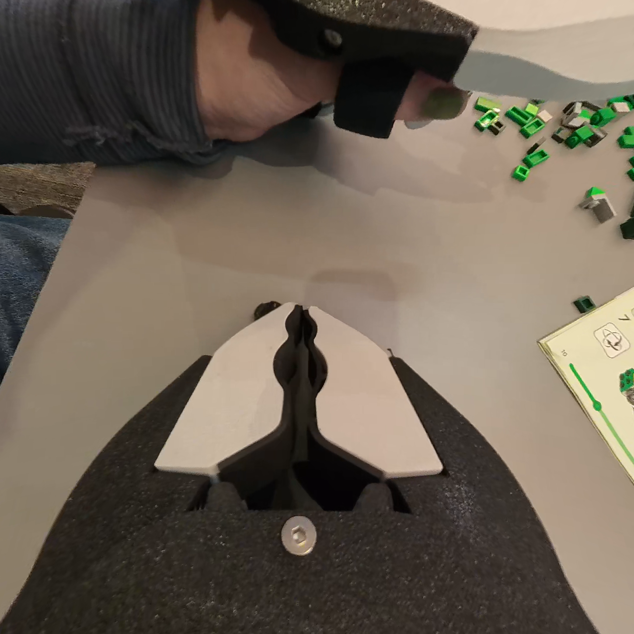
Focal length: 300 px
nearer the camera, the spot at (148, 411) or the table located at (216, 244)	the spot at (148, 411)
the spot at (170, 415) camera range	7.2 centimeters
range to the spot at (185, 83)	12.4 centimeters
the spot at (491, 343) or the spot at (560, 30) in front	the spot at (560, 30)
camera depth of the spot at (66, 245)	14.6 centimeters
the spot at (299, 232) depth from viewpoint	16.8 centimeters
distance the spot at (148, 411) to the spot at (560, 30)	14.2 centimeters
